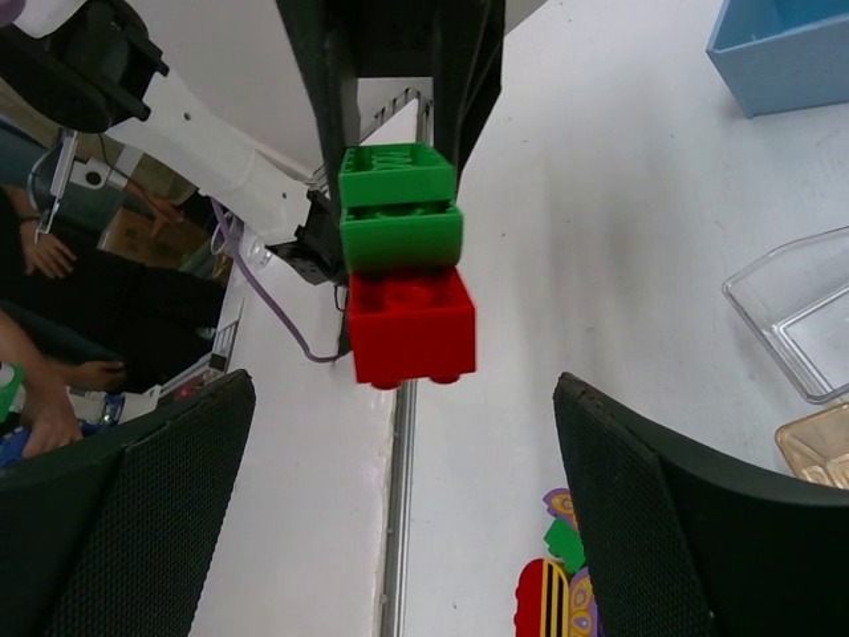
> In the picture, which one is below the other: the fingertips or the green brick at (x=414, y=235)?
The fingertips appear below the green brick at (x=414, y=235) in the picture.
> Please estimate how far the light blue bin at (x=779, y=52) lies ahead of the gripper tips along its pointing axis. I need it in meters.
Around 0.247 meters forward.
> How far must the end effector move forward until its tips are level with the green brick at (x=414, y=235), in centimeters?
Roughly 2.1 centimeters.
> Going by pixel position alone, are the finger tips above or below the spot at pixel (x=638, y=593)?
The finger tips appear above the spot at pixel (x=638, y=593) in the photo.
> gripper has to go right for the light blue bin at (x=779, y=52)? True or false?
true
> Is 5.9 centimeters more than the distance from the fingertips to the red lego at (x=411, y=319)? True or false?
true
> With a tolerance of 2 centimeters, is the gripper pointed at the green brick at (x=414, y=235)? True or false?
false
